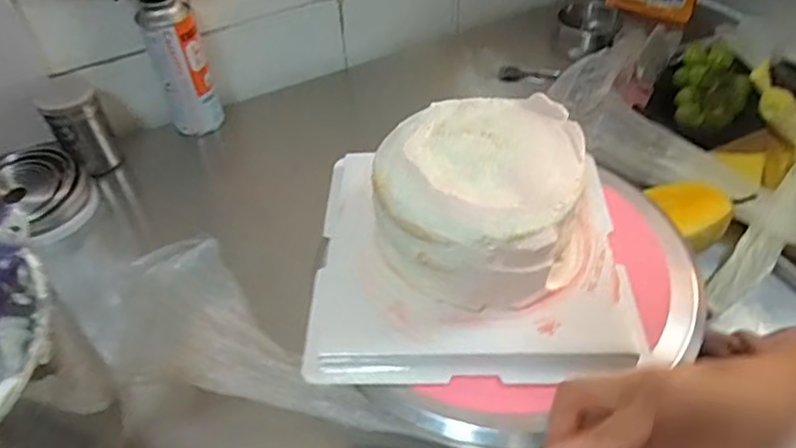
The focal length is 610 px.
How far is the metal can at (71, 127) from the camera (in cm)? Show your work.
Endpoints: (52, 80), (112, 170)
Real size ≈ 13.5 cm
Size in pixels = √((112 - 52)² + (170 - 80)²) = 108 px
Distance = focal length · real size / size in pixels = 610 · 13.5 / 108 = 76.2 cm
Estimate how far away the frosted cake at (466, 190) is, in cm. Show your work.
Endpoints: (478, 97), (478, 312)
Real size ≈ 15.4 cm
Size in pixels = 312 - 97 = 215 px
Distance = focal length · real size / size in pixels = 610 · 15.4 / 215 = 43.7 cm
